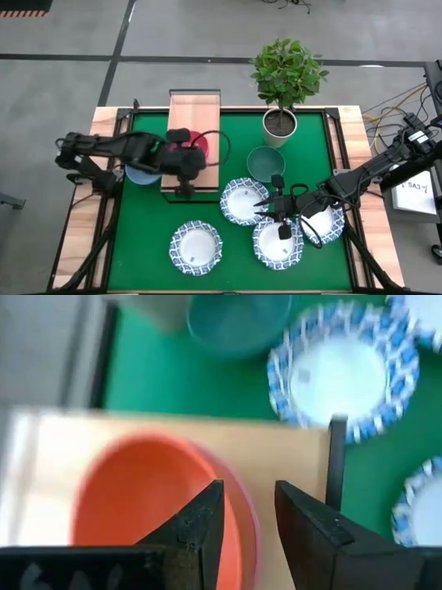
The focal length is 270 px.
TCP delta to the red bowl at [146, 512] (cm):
8.6 to the left; 9.1 down; 11.8 forward
